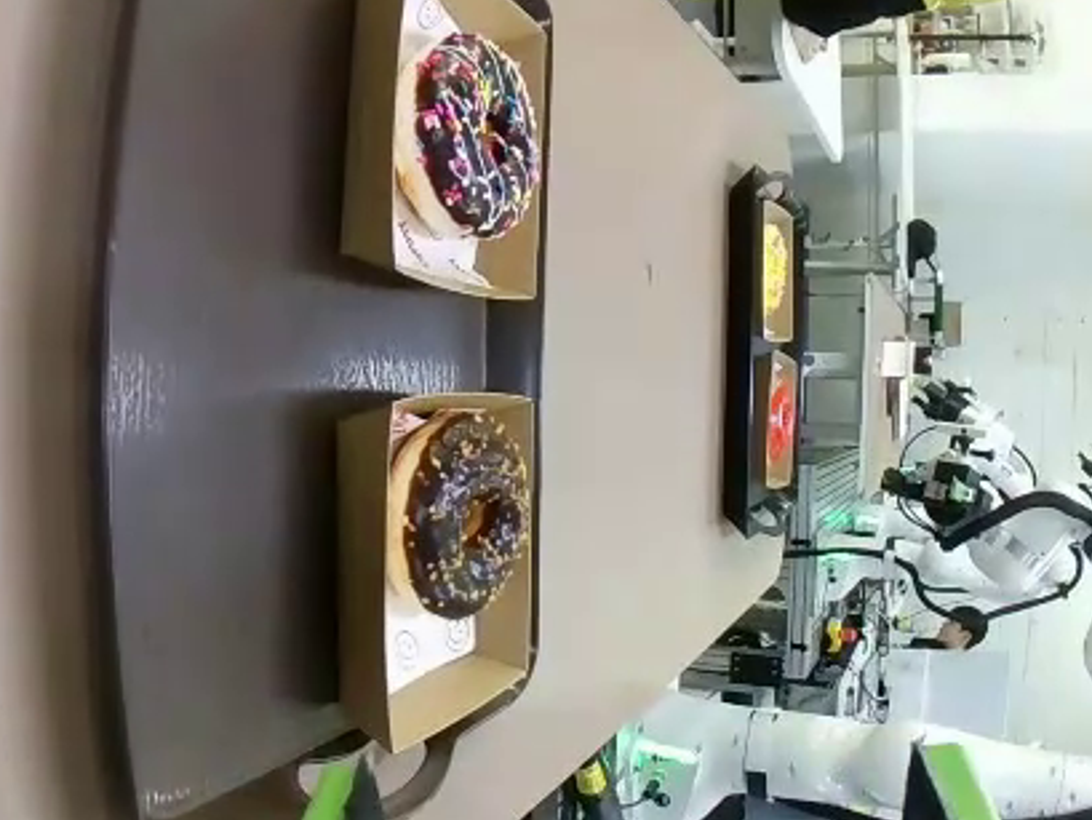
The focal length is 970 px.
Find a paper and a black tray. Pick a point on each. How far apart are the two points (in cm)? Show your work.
Paper: pixel (428, 25), depth ≈ 39.0 cm
Black tray: pixel (759, 511), depth ≈ 103.1 cm
Gap in the image plane ≈ 33.2 cm
Depth gap = 103.1 − 39.0 = 64.1 cm
Total distance = √(gap in the image plane² + depth gap²) = √(33.2² + 64.1²) = 72.2 cm
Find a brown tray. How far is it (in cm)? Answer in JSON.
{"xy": [249, 337], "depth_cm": 33.4}
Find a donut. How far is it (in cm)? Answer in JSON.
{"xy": [468, 158], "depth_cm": 39.2}
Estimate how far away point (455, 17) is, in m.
0.420
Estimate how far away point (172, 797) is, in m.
0.299
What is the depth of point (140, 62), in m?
0.269
